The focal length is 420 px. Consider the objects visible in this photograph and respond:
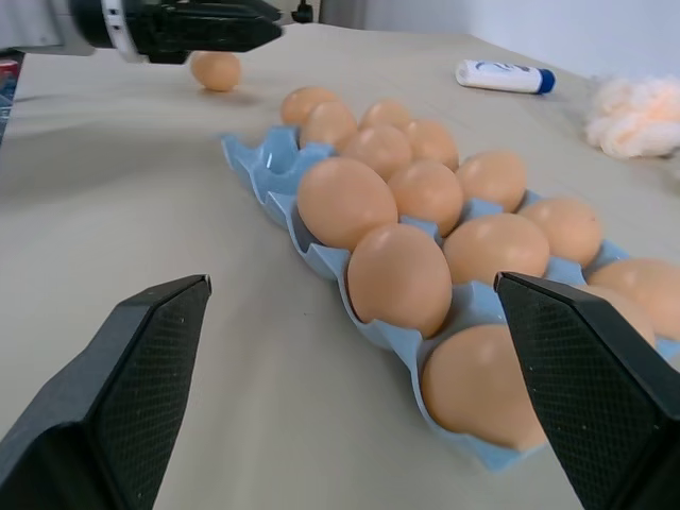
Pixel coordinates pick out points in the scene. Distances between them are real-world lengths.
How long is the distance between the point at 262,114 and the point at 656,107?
0.376 metres

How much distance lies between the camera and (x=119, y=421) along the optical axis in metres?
0.060

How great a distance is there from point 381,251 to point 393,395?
5.7cm

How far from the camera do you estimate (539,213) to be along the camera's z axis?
21.3 cm

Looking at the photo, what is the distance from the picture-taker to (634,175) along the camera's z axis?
38.0 centimetres

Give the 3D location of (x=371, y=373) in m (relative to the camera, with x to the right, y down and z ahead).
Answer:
(0.014, 0.050, 0.173)

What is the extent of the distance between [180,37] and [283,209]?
0.160 meters

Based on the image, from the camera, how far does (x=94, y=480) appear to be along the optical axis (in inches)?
2.27

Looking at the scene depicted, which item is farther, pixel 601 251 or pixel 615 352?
pixel 601 251

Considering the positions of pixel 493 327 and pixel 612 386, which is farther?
pixel 493 327

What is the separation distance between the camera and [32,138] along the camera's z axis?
0.988ft

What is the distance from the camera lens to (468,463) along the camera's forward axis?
5.74 inches

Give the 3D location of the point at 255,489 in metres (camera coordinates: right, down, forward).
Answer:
(-0.025, 0.074, 0.130)

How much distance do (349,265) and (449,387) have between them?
0.064 meters

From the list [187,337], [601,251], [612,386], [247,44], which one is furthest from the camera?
[247,44]

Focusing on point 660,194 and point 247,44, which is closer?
point 247,44

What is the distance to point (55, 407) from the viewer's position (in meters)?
0.056

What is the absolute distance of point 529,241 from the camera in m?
0.184

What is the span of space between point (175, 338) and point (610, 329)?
7.7 centimetres

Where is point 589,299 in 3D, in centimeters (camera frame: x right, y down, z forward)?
(4.6, 0.8, 7.6)

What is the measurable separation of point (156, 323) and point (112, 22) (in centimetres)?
27.4

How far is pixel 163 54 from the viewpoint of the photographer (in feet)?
0.946

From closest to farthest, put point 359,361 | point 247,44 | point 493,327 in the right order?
1. point 493,327
2. point 359,361
3. point 247,44
